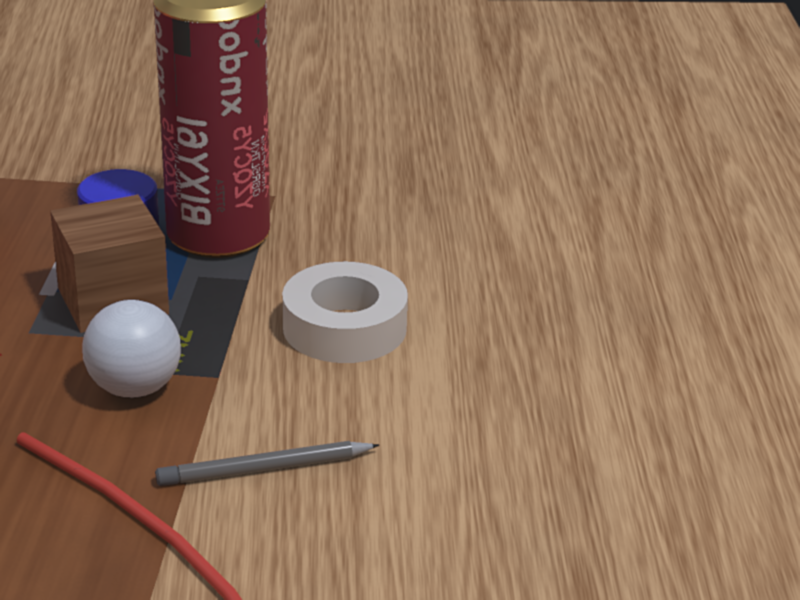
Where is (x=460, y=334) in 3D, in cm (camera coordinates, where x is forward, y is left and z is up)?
(80.8, -2.9, -1.6)

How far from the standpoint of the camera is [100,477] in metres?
0.701

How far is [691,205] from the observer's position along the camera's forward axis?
36.17 inches

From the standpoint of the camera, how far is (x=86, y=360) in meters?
0.742

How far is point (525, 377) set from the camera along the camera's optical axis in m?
0.779

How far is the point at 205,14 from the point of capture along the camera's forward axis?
0.787 metres

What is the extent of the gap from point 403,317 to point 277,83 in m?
0.287

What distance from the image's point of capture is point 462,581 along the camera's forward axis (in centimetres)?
66.2

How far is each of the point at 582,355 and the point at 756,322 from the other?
0.092 meters

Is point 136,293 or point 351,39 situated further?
point 351,39

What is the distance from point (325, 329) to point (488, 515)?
0.427ft

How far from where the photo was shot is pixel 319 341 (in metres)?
0.781

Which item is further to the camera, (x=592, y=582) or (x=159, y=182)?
(x=159, y=182)

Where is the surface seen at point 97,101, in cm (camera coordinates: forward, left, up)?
(100.7, 17.8, 11.7)

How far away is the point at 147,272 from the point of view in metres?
0.798

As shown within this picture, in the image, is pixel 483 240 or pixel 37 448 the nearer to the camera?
pixel 37 448

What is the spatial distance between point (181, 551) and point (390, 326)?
6.60 inches
